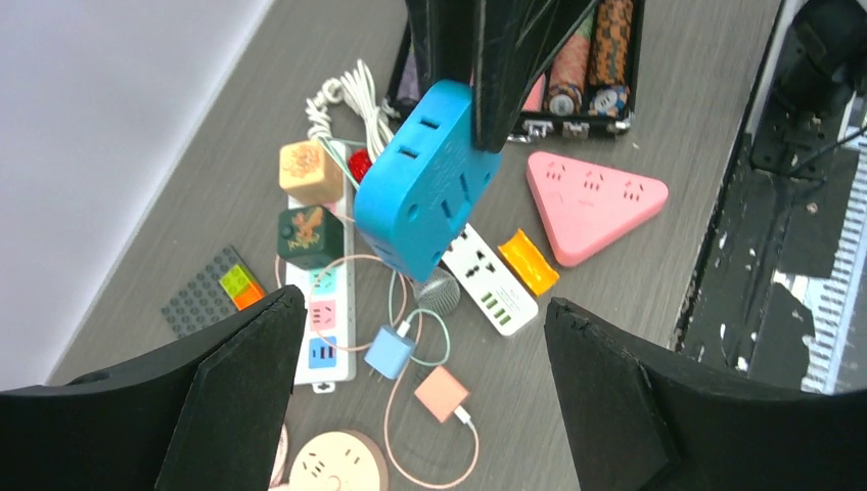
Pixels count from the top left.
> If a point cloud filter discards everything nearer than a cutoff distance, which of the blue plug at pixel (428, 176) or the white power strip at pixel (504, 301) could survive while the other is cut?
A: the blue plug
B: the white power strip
B
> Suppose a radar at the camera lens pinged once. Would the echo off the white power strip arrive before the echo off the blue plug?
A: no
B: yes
A
